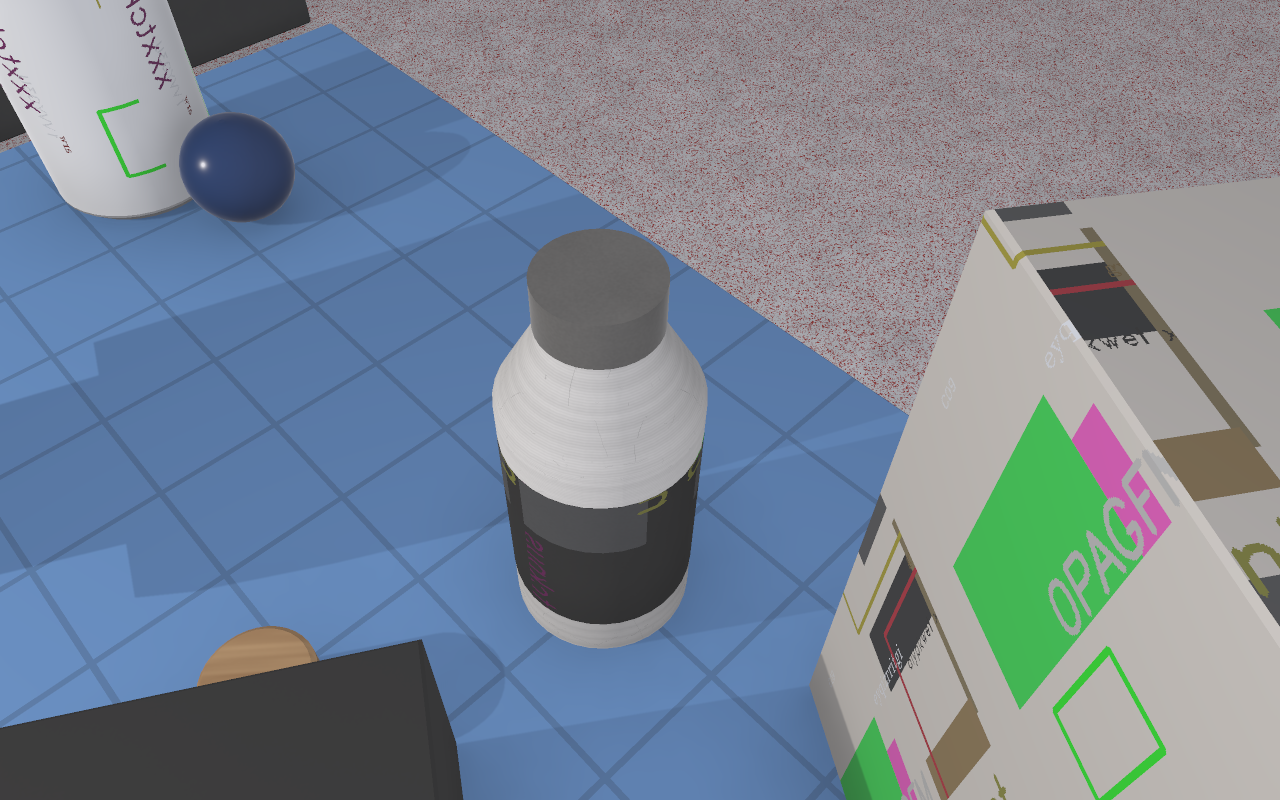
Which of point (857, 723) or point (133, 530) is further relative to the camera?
point (133, 530)

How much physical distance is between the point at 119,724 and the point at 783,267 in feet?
4.412

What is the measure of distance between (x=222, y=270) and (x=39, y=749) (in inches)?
8.80

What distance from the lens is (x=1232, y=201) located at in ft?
0.468

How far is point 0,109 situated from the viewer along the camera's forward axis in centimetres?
160.2

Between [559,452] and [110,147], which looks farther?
[110,147]

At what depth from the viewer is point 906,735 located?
20.0 cm

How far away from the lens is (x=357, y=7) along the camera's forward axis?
1.959 m

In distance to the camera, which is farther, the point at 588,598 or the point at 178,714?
the point at 588,598

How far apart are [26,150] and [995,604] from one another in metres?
0.447

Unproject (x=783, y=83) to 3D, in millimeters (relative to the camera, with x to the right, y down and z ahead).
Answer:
(272, -599, 1808)

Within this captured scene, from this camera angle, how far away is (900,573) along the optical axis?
0.629 ft

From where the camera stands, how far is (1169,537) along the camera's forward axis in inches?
4.36

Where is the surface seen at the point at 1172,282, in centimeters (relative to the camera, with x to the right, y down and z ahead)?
(7.3, -1.6, 13.1)

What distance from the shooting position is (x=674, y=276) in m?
0.378

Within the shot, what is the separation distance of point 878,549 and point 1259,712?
10.3 centimetres

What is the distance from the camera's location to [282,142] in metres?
0.379

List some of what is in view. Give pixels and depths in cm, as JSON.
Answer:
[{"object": "bottle", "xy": [600, 441], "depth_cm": 20.8}]
